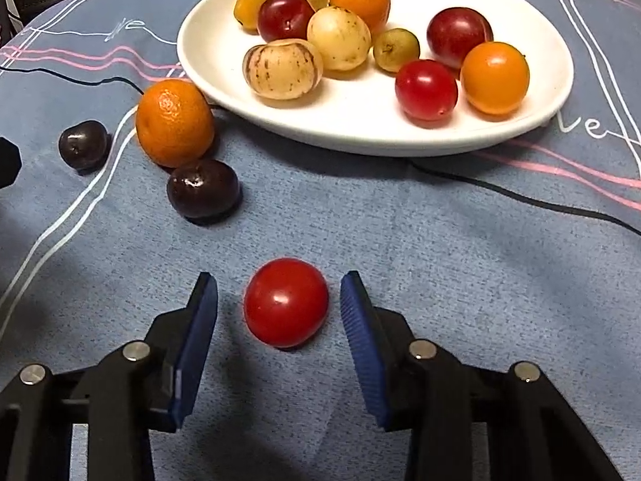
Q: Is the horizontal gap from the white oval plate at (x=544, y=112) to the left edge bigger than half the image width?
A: Yes
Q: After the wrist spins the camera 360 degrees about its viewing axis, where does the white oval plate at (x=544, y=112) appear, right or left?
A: Right
